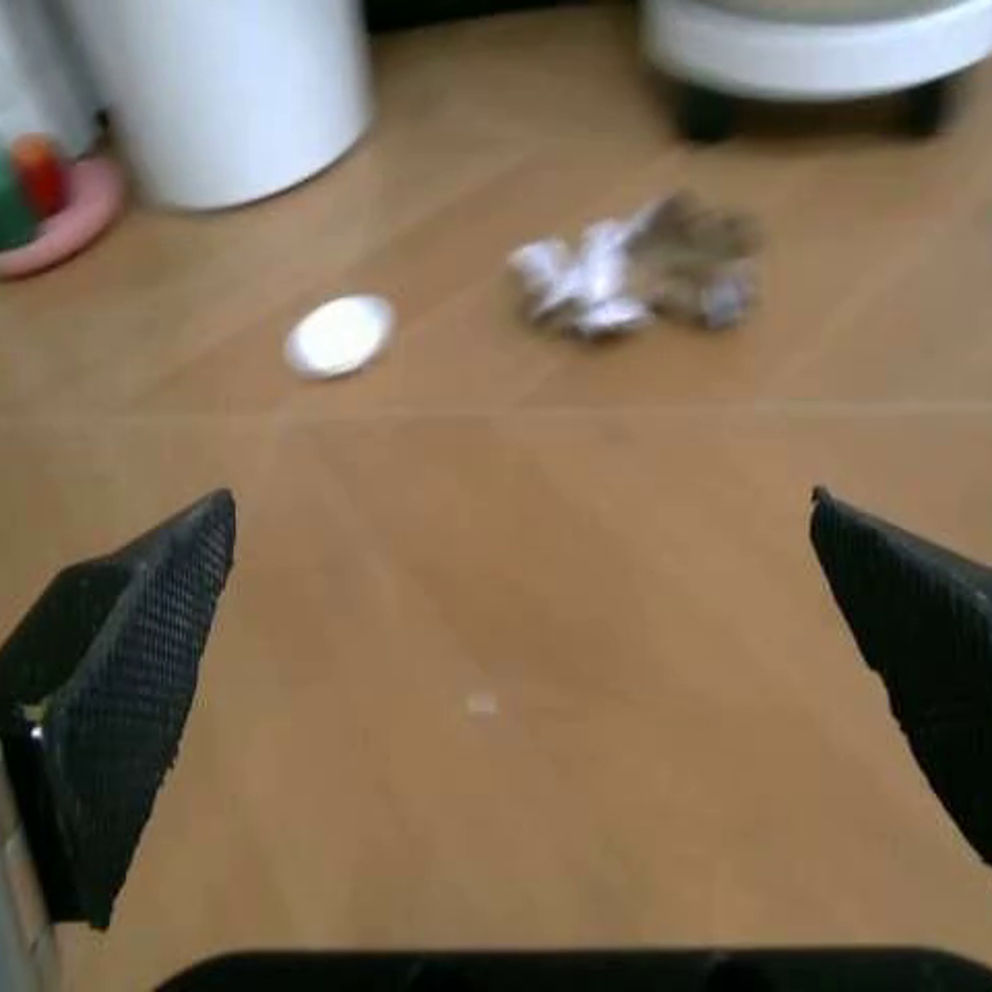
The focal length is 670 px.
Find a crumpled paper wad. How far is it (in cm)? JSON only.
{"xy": [635, 267], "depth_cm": 60.7}
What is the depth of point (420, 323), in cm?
67.9
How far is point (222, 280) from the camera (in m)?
0.794
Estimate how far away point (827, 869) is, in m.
0.345
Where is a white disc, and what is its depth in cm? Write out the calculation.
Position in the image: (342, 333)
Edge pixels: (287, 363), (391, 311)
Span in the image = √((391 − 287)² + (363 − 311)²) = 116 px
Physical span ≈ 11.1 cm
Depth = focal length × physical span ÷ span in the image = 670 × 11.1 ÷ 116 = 64.1 cm
